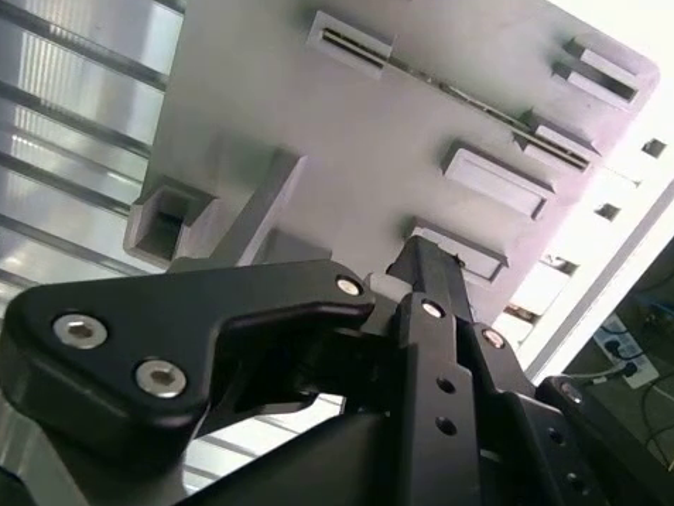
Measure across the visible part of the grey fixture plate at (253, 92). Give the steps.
Physical size ≈ 21.6 cm
Opposite edges: (181, 32), (587, 180)
Size in the image = sqrt((587 - 181)^2 + (180 - 32)^2) = 432 px
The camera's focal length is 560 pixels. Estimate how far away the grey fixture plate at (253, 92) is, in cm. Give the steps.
Distance = focal length * physical size / size in the image = 560 * 21.6 / 432 = 28.0 cm
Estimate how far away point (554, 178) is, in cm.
29.3
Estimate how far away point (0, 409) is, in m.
0.075
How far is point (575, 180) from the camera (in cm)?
29.4
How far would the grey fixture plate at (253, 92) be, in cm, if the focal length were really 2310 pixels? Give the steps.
Distance = focal length * physical size / size in the image = 2310 * 21.6 / 432 = 115.5 cm
